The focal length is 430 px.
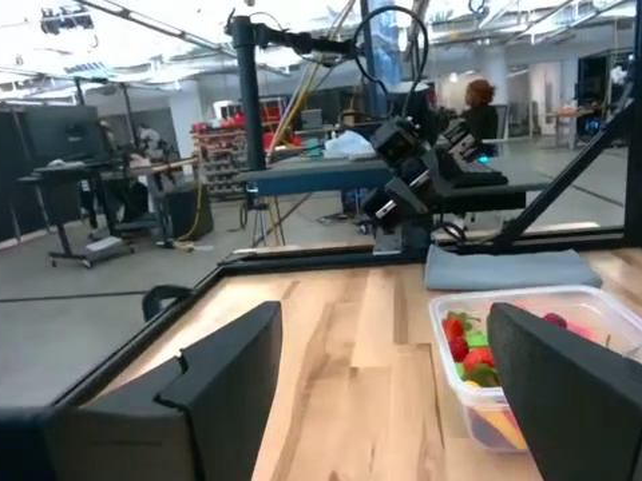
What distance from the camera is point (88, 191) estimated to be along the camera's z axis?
13.367 ft

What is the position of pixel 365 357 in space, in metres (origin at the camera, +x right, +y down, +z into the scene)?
(0.052, 0.133, 0.489)

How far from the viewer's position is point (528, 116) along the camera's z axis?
159.33 inches

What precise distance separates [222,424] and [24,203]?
5.246 m

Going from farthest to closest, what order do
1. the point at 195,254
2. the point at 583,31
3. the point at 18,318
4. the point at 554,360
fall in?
the point at 583,31
the point at 195,254
the point at 18,318
the point at 554,360

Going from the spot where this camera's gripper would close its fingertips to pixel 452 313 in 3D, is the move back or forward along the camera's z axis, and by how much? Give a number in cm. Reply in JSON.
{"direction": "forward", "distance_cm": 35.1}

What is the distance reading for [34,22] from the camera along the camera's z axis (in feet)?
14.758

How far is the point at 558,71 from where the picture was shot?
3943 millimetres

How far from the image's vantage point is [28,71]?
463.3cm

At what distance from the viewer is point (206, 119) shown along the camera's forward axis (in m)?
4.690

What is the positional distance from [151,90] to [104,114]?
54.6 centimetres

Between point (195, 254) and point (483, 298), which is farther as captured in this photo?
point (195, 254)

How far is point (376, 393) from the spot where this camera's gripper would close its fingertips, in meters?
0.348

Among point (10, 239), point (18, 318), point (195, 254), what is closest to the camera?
point (18, 318)

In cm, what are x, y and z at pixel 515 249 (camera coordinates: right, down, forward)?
(34.4, 1.5, 74.2)

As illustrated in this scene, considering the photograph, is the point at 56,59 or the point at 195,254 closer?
the point at 195,254

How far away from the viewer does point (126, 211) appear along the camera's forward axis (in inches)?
161.75

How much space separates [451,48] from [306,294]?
13.081 ft

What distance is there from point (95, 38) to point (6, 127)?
1.246 meters

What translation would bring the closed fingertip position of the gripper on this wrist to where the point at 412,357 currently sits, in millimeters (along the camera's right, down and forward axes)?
(86, 110, 367)

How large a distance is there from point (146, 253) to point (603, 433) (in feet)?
12.590

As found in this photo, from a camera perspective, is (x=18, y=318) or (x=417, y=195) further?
(x=18, y=318)

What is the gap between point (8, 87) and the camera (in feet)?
15.304

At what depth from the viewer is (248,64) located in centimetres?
113.3

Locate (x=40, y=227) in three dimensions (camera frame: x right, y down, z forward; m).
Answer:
(-2.847, -0.128, 4.557)

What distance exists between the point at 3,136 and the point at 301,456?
5023 millimetres

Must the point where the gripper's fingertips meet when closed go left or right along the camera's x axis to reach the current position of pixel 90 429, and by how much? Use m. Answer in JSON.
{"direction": "left", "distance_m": 0.038}
